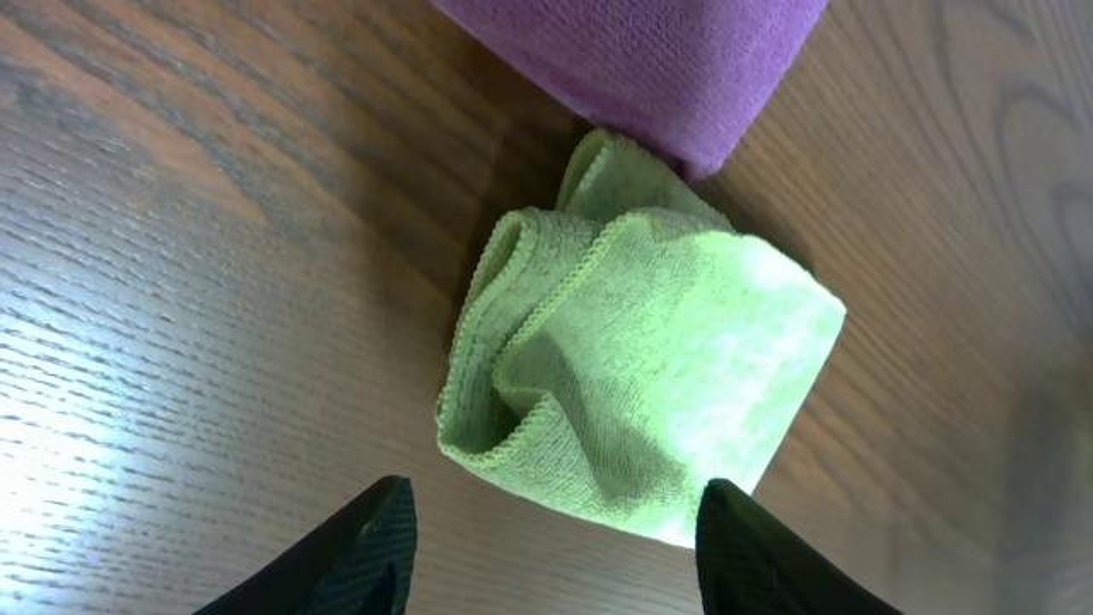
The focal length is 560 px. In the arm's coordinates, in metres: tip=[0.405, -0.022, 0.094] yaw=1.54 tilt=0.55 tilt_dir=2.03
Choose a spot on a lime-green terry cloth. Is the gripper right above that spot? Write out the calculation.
Lime-green terry cloth: pixel (646, 332)
Where the gripper would land: (398, 352)
Error right in the picture ≈ 0.075 m
Error up in the picture ≈ 0.006 m
Picture right, in the arm's axes = (cos(yaw), sin(yaw)) = (cos(1.54), sin(1.54)) = (0.031, 1.000)
Picture up, in the arm's axes = (-sin(yaw), cos(yaw)) = (-1.000, 0.031)
Move = error right · picture right + error up · picture up = 0.075 · (0.031, 1.000) + 0.006 · (-1.000, 0.031) = (-0.004, 0.075) m
Goal = tip + move = (0.405, -0.022) + (-0.004, 0.075) = (0.401, 0.053) m
Length of the move = √((-0.004)² + 0.075²) = 0.075 m
Lined up (within 0.02 m)? 0.075 ≥ 0.02, so no
